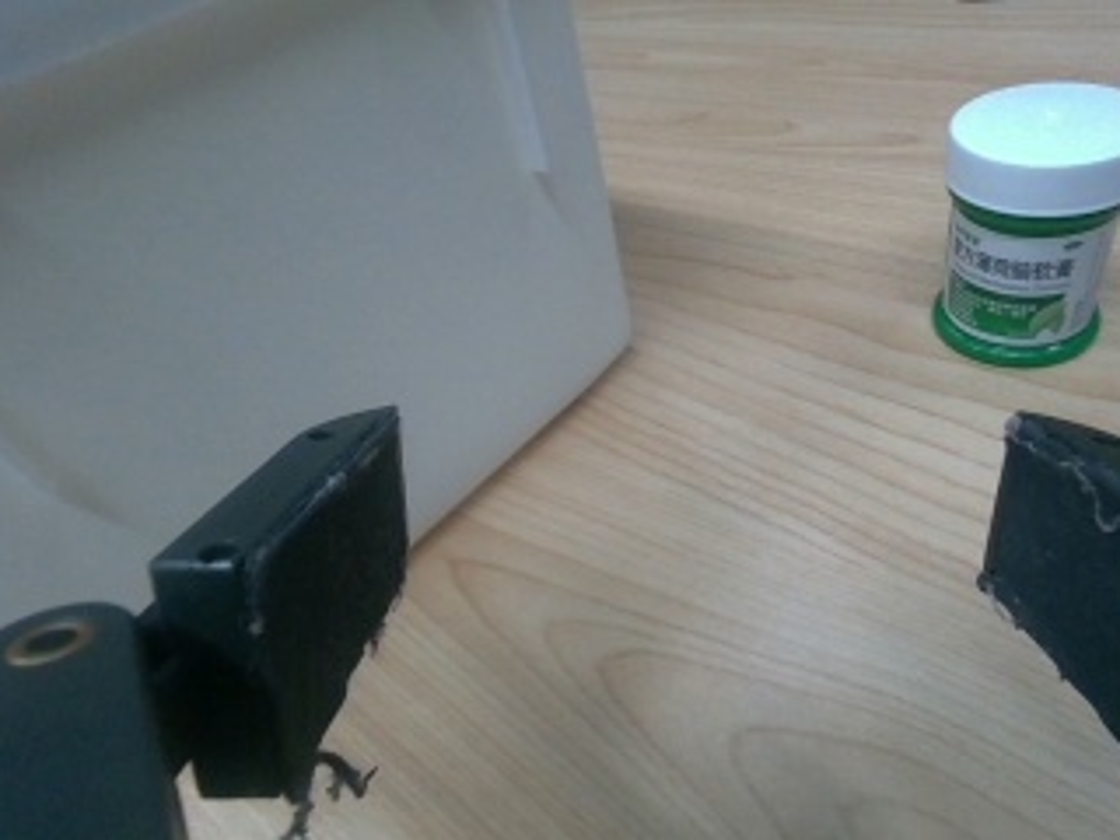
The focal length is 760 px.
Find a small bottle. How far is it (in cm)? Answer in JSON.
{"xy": [1051, 141], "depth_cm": 15.8}
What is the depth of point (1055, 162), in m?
0.153
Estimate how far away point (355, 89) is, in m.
0.127
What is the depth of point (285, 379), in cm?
13.6
